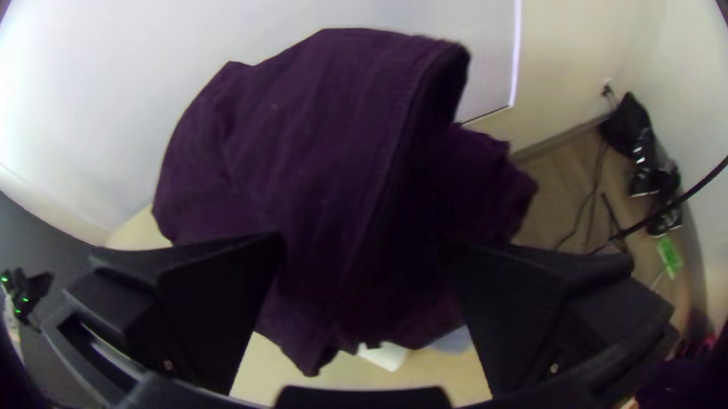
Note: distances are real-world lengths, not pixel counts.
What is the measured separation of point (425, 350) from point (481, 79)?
2.032ft

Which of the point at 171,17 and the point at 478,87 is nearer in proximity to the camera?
the point at 171,17

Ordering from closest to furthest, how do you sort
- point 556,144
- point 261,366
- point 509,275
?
point 509,275 → point 261,366 → point 556,144

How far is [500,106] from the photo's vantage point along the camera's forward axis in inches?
28.10

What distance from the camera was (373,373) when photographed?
0.22 meters

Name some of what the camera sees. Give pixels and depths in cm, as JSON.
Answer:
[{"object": "brown wooden floor", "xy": [547, 186], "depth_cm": 102.9}]

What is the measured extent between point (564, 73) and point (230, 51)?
95.8cm

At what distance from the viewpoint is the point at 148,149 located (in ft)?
1.71

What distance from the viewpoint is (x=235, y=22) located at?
356 millimetres

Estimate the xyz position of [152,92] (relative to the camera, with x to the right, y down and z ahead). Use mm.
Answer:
(-458, -175, 402)

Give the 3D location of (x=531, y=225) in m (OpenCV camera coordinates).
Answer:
(0.754, 0.235, 0.991)

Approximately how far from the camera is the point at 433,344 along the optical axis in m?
0.18

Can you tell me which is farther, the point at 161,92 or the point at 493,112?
the point at 493,112

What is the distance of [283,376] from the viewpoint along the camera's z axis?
0.808ft

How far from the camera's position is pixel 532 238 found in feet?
3.17

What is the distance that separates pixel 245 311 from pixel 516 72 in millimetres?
771

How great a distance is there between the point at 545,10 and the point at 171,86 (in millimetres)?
868

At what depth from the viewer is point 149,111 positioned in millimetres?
436
